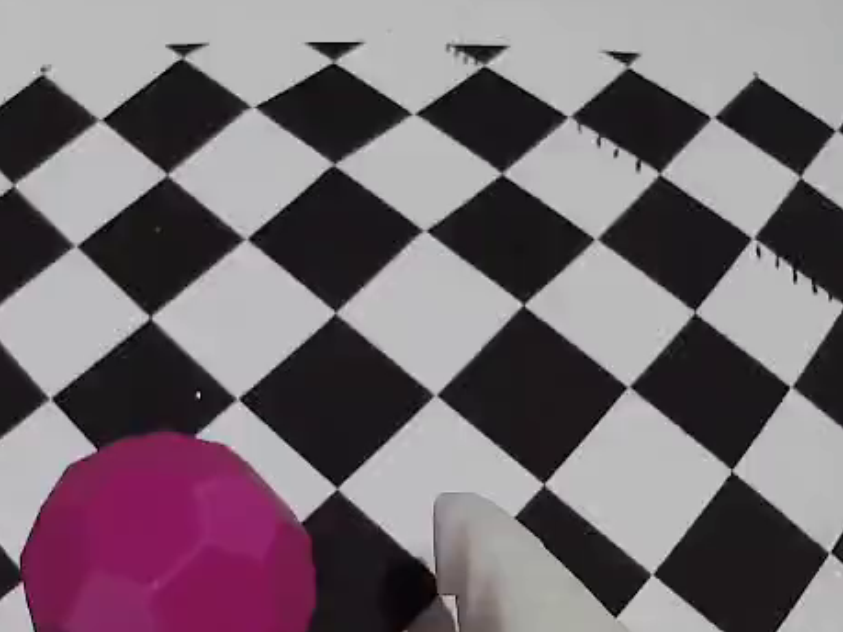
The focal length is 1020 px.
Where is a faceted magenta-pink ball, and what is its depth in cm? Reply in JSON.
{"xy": [171, 579], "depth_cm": 9.6}
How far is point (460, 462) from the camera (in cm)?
13.7
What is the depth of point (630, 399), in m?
0.142
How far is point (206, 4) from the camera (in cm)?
19.0
